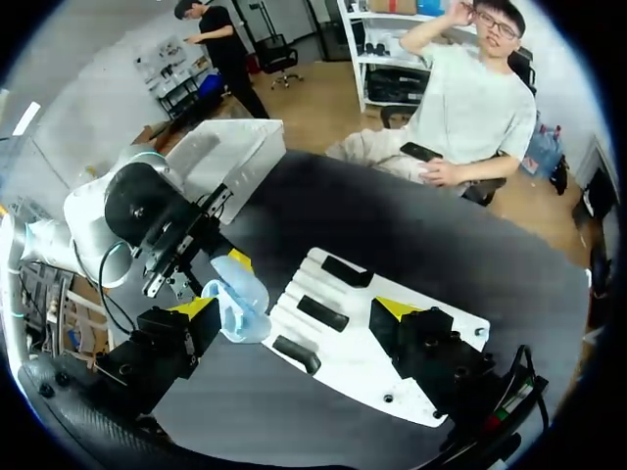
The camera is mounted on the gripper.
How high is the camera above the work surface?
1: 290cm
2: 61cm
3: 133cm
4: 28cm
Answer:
4
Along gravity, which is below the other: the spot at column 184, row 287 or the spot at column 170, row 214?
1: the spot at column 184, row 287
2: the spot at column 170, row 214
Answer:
1
